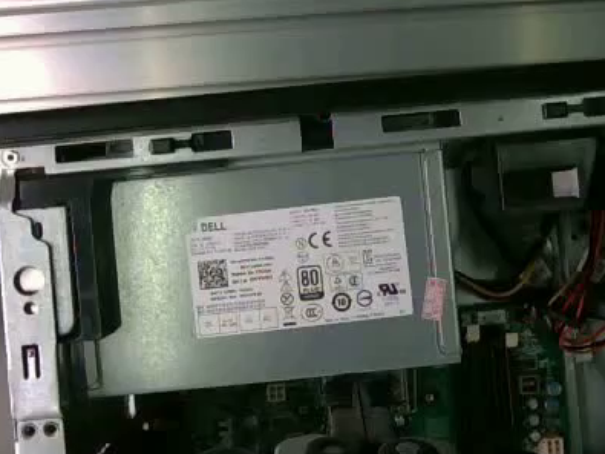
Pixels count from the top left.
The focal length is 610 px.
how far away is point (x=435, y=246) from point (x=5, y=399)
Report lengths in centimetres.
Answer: 29.2 centimetres
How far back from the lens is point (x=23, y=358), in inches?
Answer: 8.0 inches
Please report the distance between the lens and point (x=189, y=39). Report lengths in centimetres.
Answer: 36.6 centimetres
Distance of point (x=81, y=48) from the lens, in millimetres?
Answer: 367 millimetres
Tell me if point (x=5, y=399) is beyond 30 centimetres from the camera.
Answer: yes
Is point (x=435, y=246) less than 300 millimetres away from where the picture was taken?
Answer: yes
